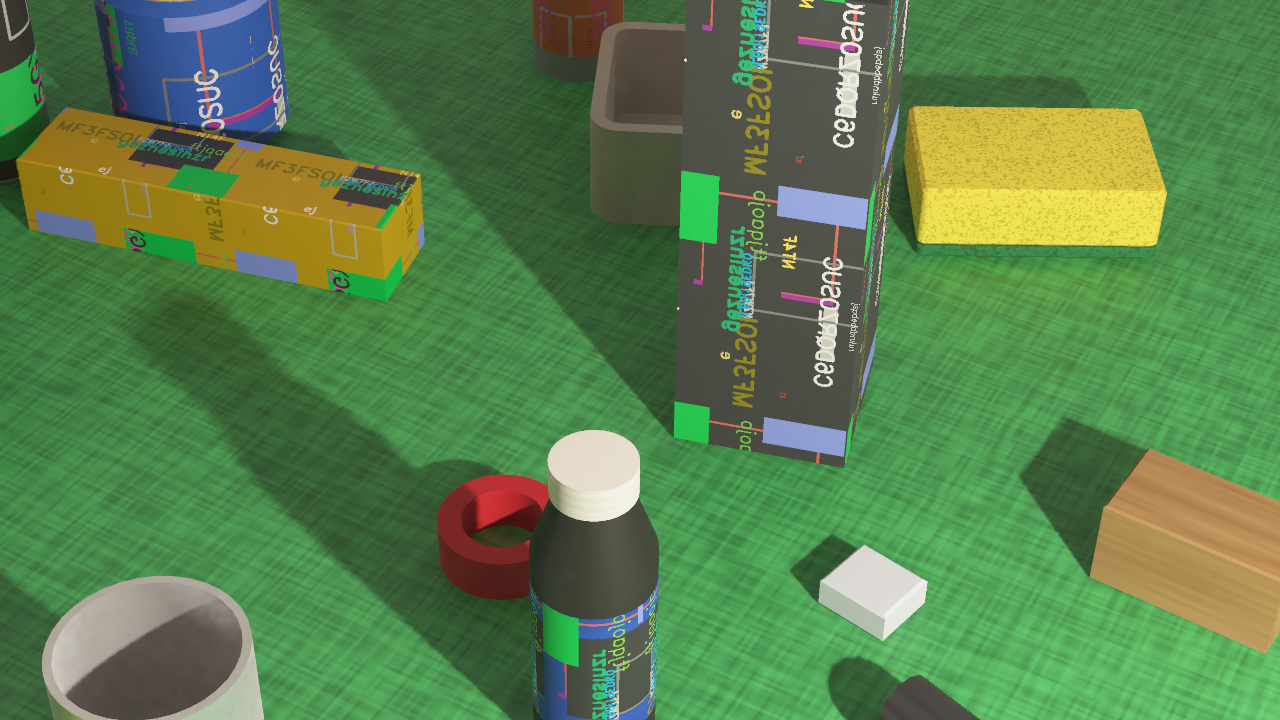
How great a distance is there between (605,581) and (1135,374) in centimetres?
32.9

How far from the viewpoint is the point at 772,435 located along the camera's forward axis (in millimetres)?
893

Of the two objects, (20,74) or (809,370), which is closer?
(809,370)

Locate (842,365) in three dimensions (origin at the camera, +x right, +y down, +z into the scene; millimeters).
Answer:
(80, 2, 862)

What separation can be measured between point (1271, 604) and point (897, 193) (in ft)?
1.044

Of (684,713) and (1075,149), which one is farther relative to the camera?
(1075,149)

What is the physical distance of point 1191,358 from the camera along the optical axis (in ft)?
3.129

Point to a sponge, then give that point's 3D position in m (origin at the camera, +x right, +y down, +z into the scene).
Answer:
(1032, 182), at (0.178, -0.081, 0.991)

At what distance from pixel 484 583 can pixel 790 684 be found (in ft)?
0.402

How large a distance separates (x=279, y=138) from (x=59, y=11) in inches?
7.06

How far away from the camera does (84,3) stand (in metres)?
1.178

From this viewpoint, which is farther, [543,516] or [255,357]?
[255,357]

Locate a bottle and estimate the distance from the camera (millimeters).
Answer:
[594,585], 715 millimeters

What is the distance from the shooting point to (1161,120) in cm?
110.1

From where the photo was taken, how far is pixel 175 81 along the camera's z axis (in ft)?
3.353

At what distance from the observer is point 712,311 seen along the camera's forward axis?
2.825ft

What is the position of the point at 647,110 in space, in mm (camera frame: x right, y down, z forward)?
(4, -125, 1093)

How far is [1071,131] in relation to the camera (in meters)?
1.024

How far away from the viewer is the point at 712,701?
31.36 inches
